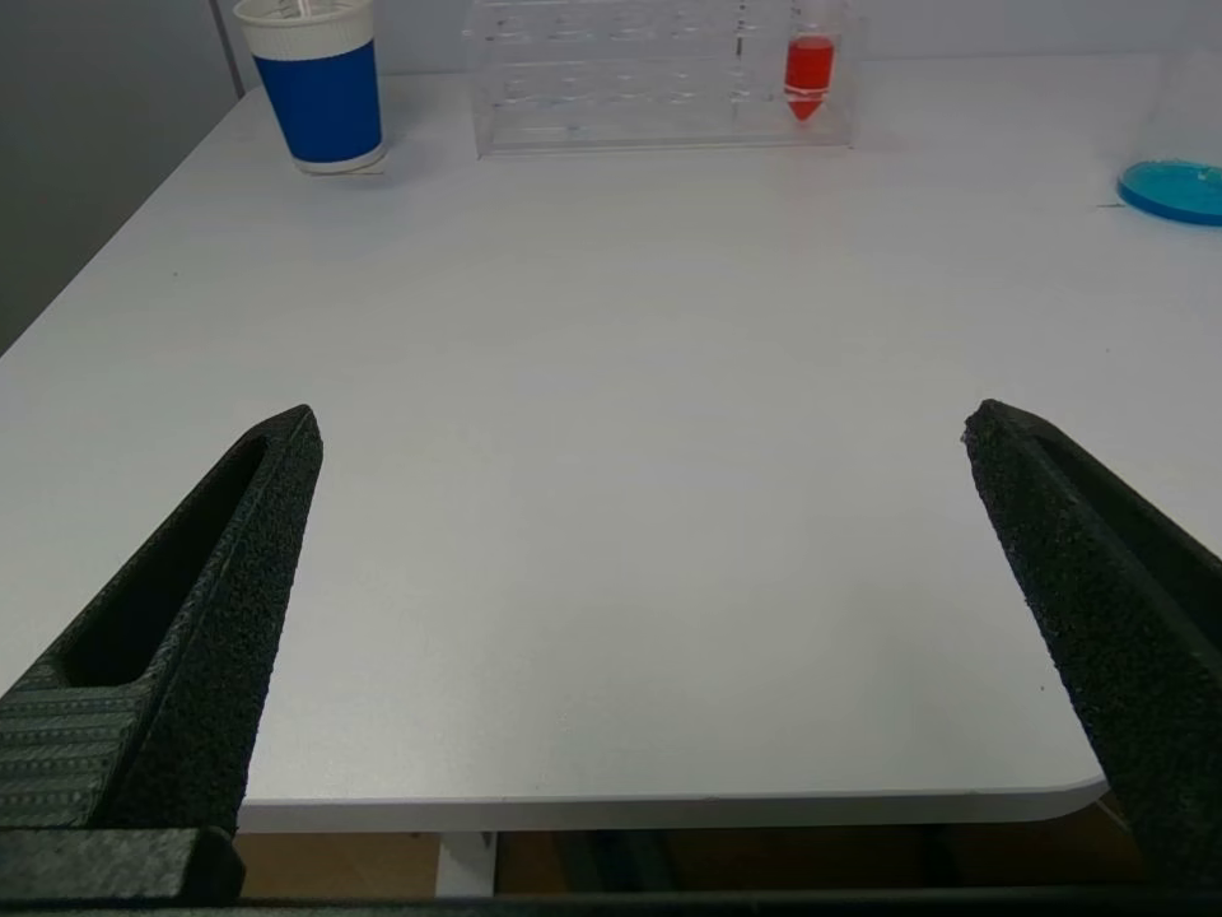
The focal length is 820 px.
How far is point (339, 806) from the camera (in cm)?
21.7
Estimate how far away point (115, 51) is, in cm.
69.5
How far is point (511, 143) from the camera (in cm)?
53.5
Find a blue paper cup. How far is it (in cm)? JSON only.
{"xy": [311, 93], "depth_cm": 47.9}
